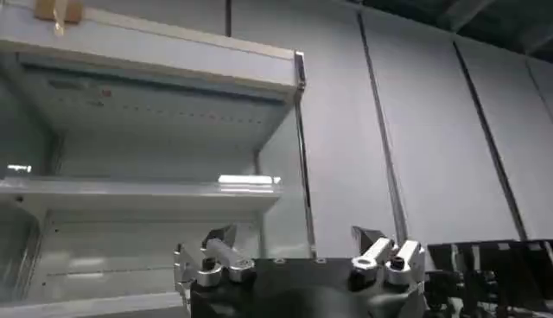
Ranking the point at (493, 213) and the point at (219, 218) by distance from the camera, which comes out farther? The point at (493, 213).
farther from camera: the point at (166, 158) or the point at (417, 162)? The point at (417, 162).
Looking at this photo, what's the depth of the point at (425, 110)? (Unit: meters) Approximately 2.43 m.
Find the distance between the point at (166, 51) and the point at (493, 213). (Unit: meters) Approximately 2.65 m.
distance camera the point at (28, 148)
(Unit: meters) Approximately 1.06 m.
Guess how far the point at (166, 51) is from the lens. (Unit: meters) Approximately 0.97 m.
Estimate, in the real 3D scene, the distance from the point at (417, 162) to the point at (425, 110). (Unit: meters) Approximately 0.53 m.
